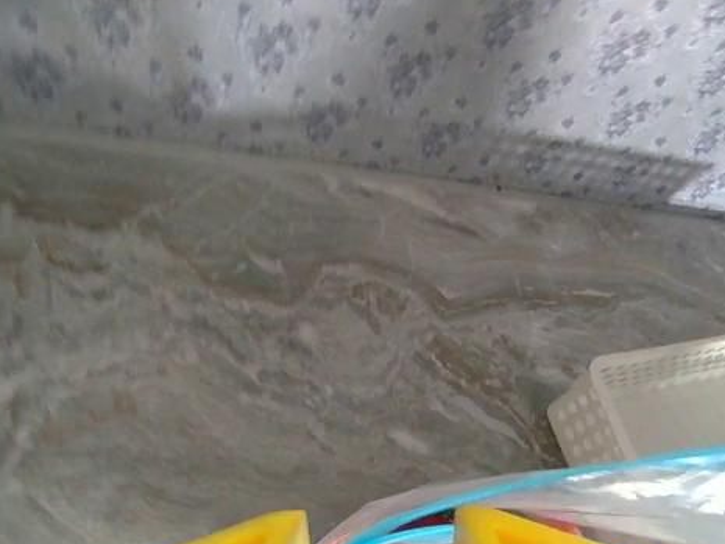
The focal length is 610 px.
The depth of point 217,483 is 15.3 inches.
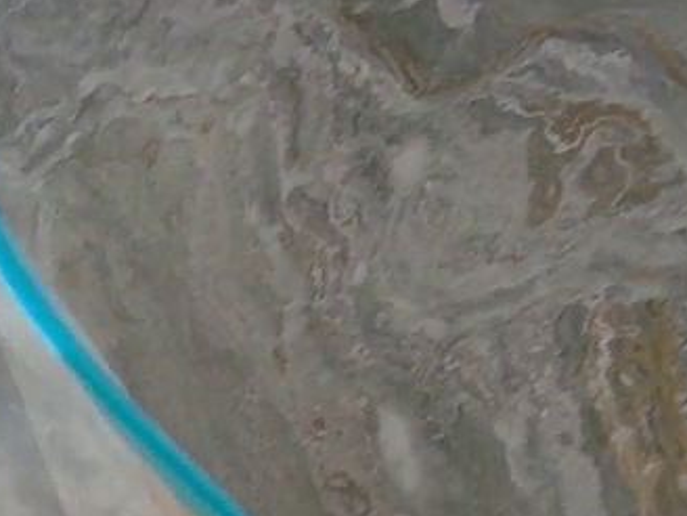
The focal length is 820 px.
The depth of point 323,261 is 12.9 inches.
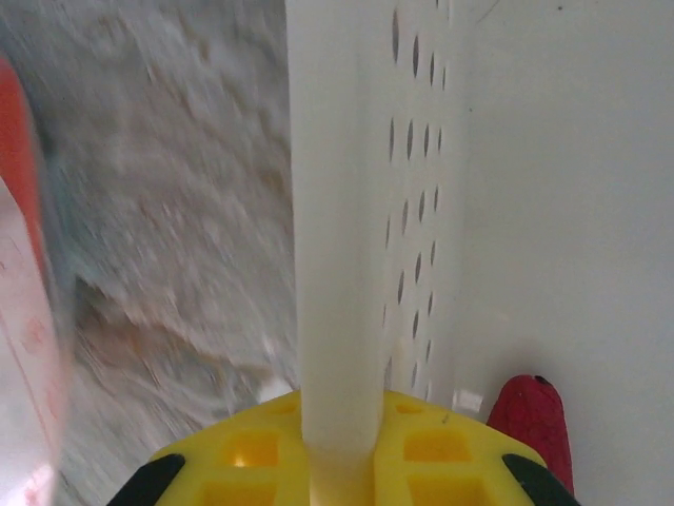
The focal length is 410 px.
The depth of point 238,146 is 5.9 inches.
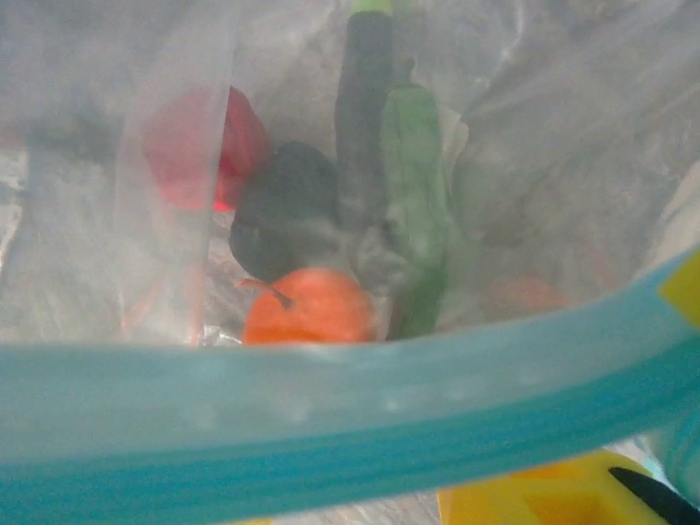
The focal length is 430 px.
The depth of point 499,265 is 8.3 inches.
